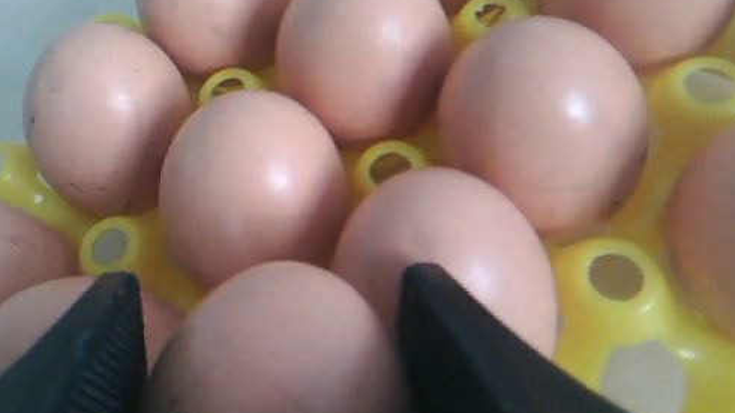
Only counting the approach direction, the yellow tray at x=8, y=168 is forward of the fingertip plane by 7 centimetres.
